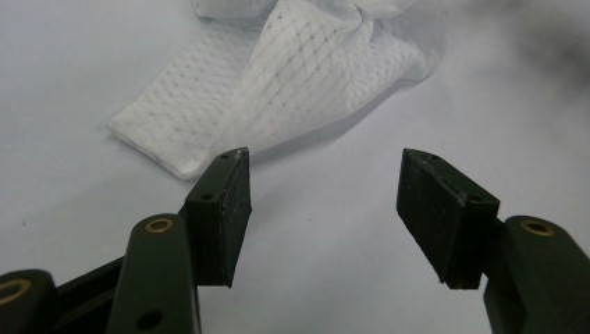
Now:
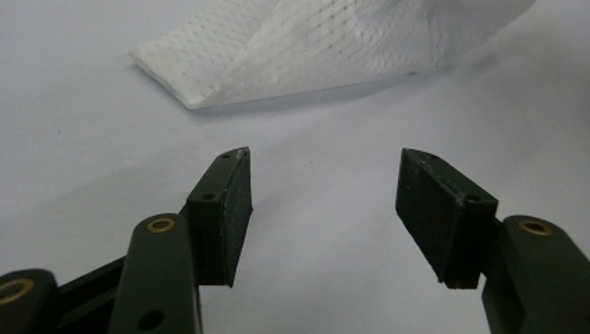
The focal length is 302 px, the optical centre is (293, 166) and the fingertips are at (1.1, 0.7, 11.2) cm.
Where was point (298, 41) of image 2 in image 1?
[285, 85]
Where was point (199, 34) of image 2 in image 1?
[174, 93]
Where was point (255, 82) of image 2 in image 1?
[247, 141]
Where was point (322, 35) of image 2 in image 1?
[309, 73]
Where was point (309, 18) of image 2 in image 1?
[291, 59]
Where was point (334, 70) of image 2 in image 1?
[330, 106]
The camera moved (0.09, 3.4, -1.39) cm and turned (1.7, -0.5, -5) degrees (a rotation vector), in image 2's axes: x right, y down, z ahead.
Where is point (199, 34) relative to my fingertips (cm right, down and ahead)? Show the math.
In image 1: (174, 93)
Lens distortion: small
Corrected for the turn = (174, 93) rotated by (-1.7, 0.5, 5) degrees = (184, 93)
Shift in y = 93 - 34 = 59 px
Pixels from centre = 93 - 166 = -73 px
Depth = (focal length · move down - pixels from centre · move ahead) / shift = (302 · 3.4 - (-73) · (-1.39)) / 59 = (1026.8 - 101.47) / 59 = 925.33 / 59 = 15.7 cm
Right of the camera = (x - centre x) · depth / focal length = (199 - 293) · 15.7 / 302 = -4.9 cm
Down from the camera = (y - centre y) · depth / focal length = (34 - 166) · 15.7 / 302 = -6.9 cm
Offset = (right, down, depth) - fingertips = (-4.9, -6.9, 15.7) - (1.1, 0.7, 11.2) = (-6.0, -7.6, 4.5) cm
If I closed now, would that point be between the fingertips? no
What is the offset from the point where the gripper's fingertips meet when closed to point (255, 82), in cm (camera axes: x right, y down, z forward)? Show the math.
In image 1: (247, 141)
Lens distortion: small
Corrected for the turn = (247, 141) rotated by (-1.7, 0.5, 5) degrees = (252, 146)
Shift in y = 146 - 82 = 64 px
Pixels from centre = 146 - 166 = -20 px
Depth = (focal length · move down - pixels from centre · move ahead) / shift = (302 · 3.4 - (-20) · (-1.39)) / 64 = (1026.8 - 27.8) / 64 = 999 / 64 = 15.6 cm
Right of the camera = (x - centre x) · depth / focal length = (255 - 293) · 15.6 / 302 = -2.0 cm
Down from the camera = (y - centre y) · depth / focal length = (82 - 166) · 15.6 / 302 = -4.3 cm
Offset = (right, down, depth) - fingertips = (-2.0, -4.3, 15.6) - (1.1, 0.7, 11.2) = (-3.1, -5.0, 4.4) cm
If I closed now, would that point be between the fingertips? no
